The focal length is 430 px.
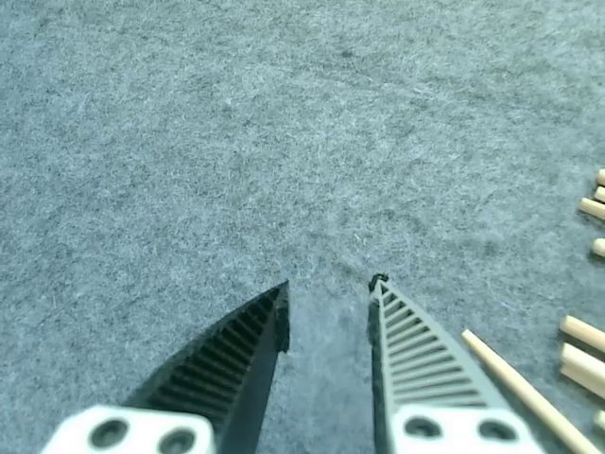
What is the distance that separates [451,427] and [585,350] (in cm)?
9.2

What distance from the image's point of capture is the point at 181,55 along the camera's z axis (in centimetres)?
22.8

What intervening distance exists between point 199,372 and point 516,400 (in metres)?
0.103

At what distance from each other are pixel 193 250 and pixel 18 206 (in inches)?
4.14

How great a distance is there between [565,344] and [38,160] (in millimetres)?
252

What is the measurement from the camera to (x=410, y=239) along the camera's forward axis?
163 millimetres

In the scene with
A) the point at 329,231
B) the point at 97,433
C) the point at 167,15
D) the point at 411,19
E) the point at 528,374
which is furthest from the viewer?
the point at 167,15

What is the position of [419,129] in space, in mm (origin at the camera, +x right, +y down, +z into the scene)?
(49, -40, 179)

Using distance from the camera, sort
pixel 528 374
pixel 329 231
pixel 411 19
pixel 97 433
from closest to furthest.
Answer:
pixel 97 433, pixel 528 374, pixel 329 231, pixel 411 19

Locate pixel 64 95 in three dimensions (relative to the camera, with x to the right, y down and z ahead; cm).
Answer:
(-13.2, -7.3, 23.9)

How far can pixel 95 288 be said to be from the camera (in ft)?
0.627

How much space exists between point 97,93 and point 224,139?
0.087 m

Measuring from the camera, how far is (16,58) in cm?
26.2

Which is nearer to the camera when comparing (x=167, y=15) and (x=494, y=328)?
(x=494, y=328)

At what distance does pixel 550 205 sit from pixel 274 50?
5.64 inches

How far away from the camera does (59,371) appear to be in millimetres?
181

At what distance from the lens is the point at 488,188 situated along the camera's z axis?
163 millimetres

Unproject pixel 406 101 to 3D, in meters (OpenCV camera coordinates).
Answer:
(0.045, -0.053, 0.185)

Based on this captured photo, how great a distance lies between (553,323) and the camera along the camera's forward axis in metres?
0.142

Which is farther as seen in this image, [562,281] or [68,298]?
[68,298]

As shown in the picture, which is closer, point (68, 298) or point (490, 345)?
point (490, 345)

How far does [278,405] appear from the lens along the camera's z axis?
15.6 centimetres

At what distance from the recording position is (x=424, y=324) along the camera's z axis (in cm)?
10.8
